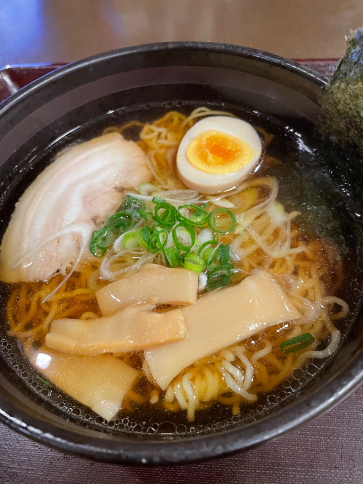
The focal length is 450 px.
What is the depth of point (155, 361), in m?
0.191
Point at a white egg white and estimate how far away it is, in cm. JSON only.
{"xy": [214, 179], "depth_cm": 23.9}
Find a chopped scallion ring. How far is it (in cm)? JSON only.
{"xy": [297, 343], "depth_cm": 20.1}
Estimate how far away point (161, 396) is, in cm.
19.5
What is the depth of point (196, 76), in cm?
25.8
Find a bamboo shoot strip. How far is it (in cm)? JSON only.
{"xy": [223, 323], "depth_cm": 19.4}
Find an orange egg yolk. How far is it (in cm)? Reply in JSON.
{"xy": [218, 153], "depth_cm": 24.5}
